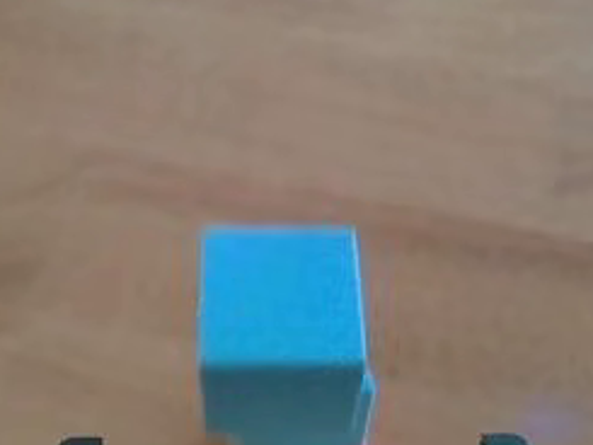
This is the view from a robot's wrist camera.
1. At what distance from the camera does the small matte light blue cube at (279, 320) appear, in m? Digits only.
0.173
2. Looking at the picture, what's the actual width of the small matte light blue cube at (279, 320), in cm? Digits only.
3.0
